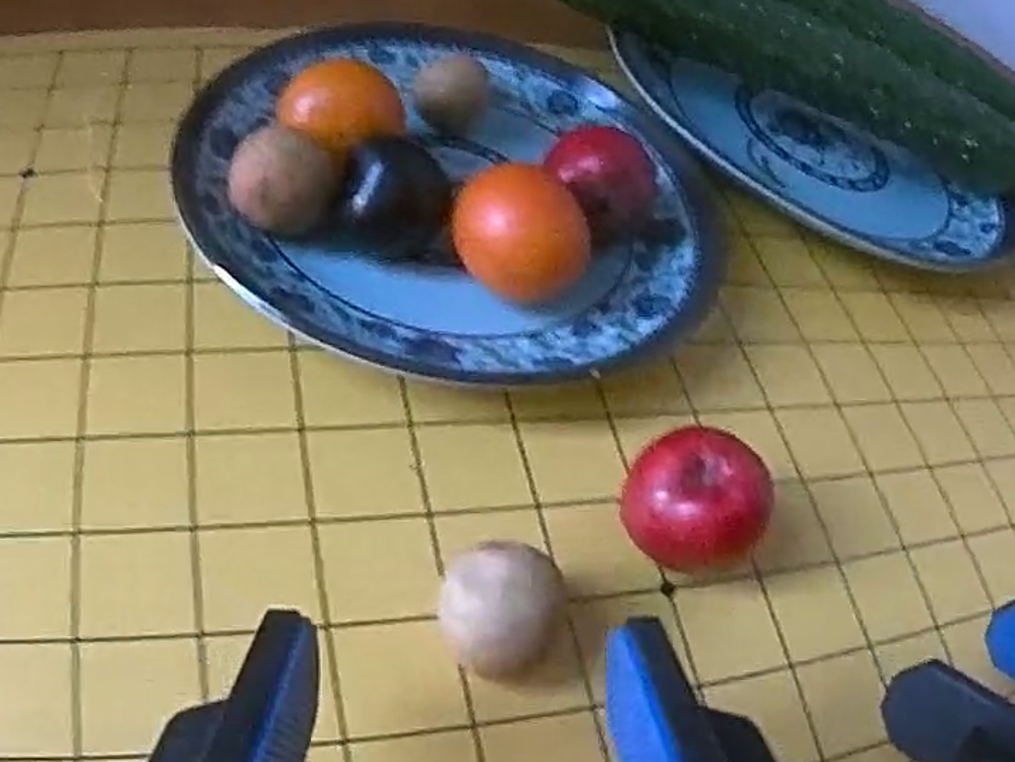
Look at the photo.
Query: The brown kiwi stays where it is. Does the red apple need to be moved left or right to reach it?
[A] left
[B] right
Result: [A]
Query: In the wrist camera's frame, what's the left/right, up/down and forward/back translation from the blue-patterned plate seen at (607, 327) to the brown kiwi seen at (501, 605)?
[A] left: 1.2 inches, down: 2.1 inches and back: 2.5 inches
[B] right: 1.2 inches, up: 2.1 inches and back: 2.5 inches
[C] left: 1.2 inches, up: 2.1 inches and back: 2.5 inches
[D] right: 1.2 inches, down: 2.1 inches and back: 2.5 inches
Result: [A]
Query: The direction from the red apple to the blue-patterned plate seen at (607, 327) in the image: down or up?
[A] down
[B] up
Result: [B]
